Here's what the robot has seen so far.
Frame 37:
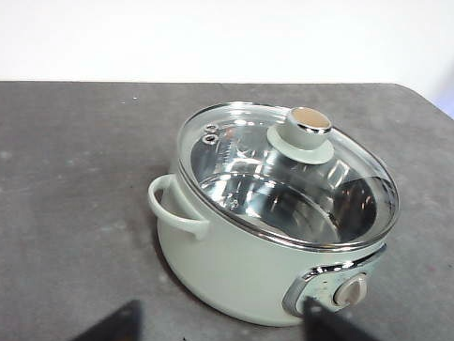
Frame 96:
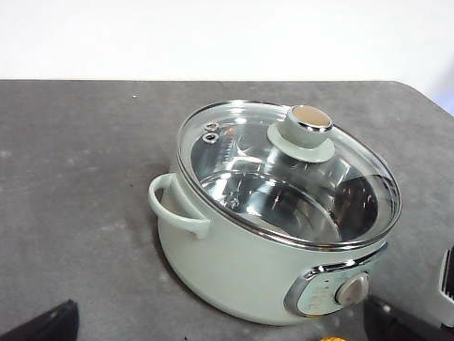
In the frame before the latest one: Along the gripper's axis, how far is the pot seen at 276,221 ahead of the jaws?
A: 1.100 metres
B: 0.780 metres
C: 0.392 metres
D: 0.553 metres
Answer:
C
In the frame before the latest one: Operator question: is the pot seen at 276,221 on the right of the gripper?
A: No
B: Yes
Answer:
B
